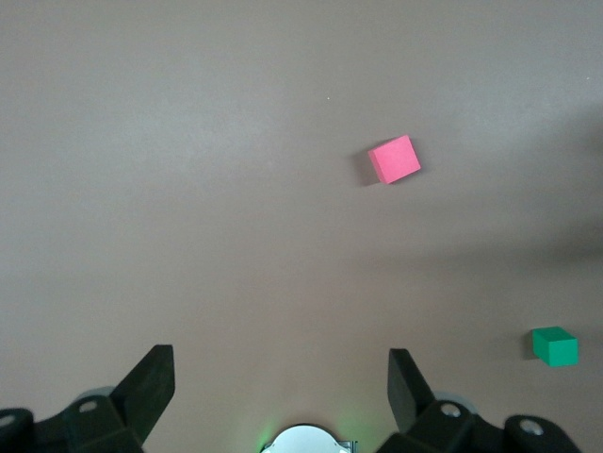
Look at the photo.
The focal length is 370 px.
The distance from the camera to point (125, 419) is 11.4 cm.
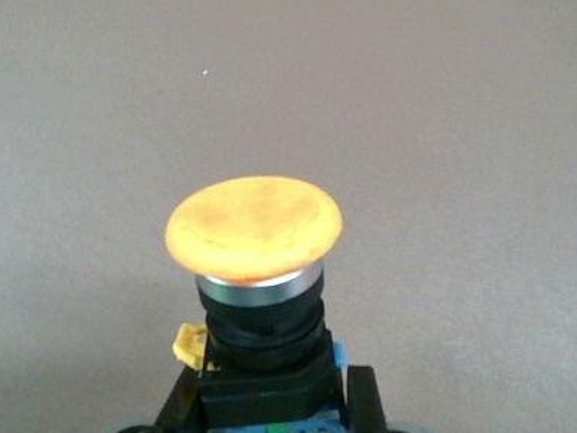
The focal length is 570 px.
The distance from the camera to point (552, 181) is 31.2 cm.
